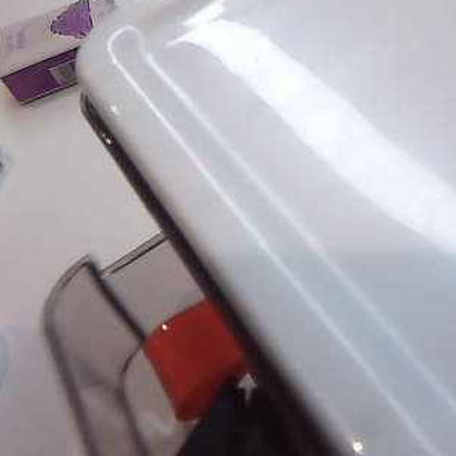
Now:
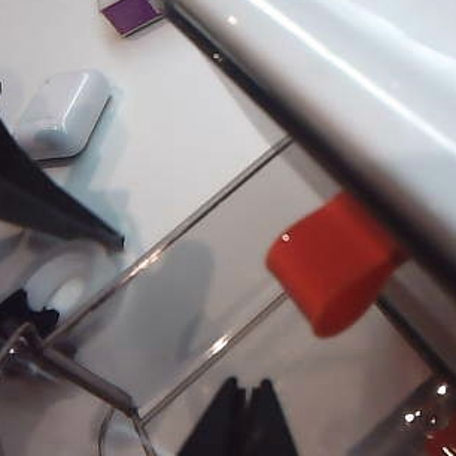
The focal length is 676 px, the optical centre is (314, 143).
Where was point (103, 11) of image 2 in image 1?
[2, 78]
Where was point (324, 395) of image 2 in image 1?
out of view
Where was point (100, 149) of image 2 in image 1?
out of view
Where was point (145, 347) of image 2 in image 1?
[13, 429]
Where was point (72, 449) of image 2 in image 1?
out of view
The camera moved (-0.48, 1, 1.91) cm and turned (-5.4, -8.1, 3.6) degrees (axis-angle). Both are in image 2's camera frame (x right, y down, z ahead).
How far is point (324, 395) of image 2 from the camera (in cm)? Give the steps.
Same point in image 1: out of view, so can't triangulate
Estimated depth ~ 22.6 cm
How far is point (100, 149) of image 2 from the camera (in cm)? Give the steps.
Same point in image 1: out of view, so can't triangulate
Estimated depth ~ 35.4 cm
